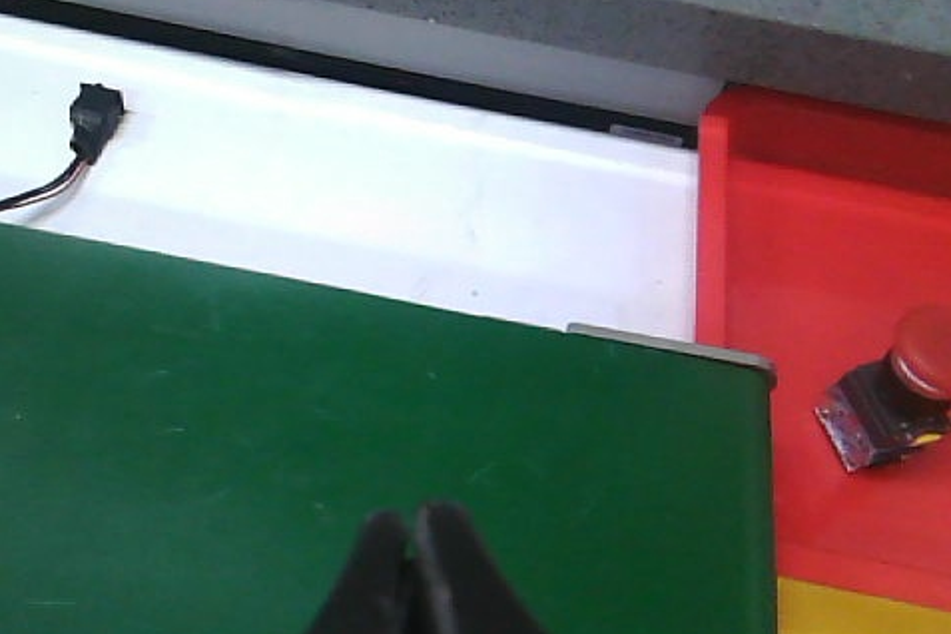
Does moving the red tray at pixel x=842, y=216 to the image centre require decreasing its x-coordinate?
Yes
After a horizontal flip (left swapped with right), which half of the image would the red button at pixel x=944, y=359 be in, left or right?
Left
